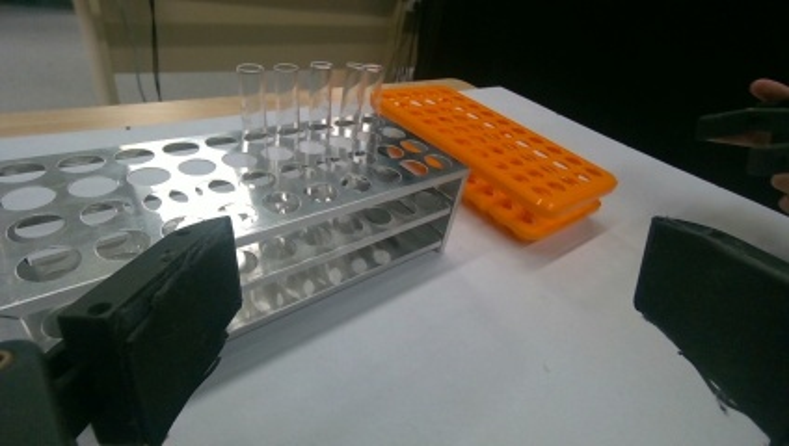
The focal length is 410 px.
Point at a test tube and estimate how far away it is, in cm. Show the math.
Location: (289, 90)
Edge pixels: (286, 64), (286, 134)
Apparent size = 134 - 64 = 70 px
True size ~ 4.4 cm
Depth = focal length * true size / apparent size = 410 * 4.4 / 70 = 25.8 cm
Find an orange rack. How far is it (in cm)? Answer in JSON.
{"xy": [534, 186], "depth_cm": 32.9}
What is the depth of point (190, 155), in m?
0.224
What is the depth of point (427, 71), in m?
1.628
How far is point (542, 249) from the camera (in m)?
0.345
